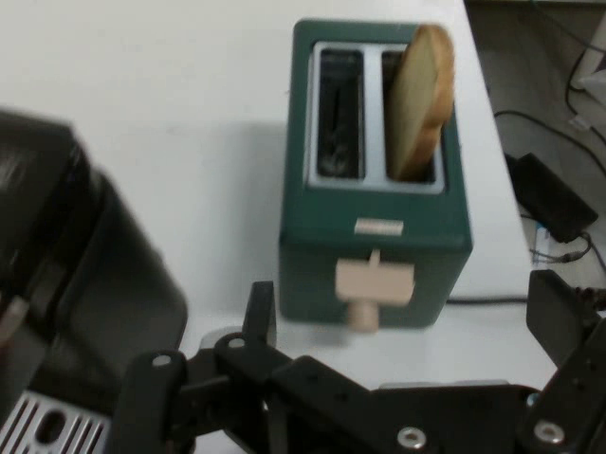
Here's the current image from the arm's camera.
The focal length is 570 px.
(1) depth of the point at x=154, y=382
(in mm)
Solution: 120
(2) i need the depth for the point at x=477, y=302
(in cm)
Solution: 51.1
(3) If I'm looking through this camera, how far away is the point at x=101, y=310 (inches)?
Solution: 13.5
